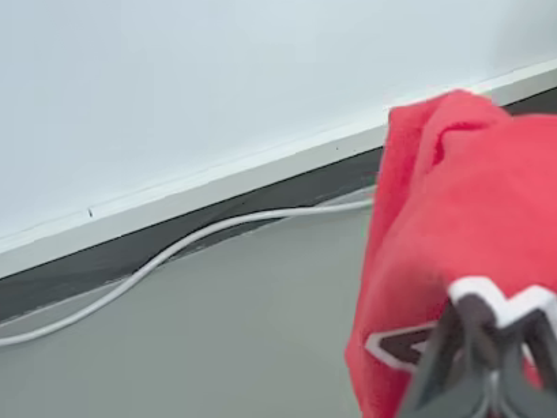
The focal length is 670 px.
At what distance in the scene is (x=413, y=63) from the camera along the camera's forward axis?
20.93 inches

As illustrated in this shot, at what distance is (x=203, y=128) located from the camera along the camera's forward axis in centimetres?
50.8

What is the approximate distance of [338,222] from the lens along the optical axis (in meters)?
0.558

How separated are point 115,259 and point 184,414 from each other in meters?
0.134

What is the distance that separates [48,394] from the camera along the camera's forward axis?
19.28 inches

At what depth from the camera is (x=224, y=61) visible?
47.8 cm

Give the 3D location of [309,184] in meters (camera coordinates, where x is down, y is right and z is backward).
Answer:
(-0.019, 0.027, -0.558)

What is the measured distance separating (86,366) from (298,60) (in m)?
0.258

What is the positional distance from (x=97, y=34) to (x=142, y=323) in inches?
7.86

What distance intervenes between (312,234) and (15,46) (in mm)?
236

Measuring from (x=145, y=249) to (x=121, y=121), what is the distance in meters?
0.105

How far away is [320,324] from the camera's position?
1.622ft

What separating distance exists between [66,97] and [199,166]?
10.4cm

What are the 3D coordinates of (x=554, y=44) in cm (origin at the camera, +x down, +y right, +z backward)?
(-15.0, 24.2, -56.9)

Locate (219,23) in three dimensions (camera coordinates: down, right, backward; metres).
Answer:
(-0.116, -0.033, -0.459)

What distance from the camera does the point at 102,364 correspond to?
0.500 meters

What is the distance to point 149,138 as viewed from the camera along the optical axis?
497 mm

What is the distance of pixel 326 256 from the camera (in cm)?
53.6
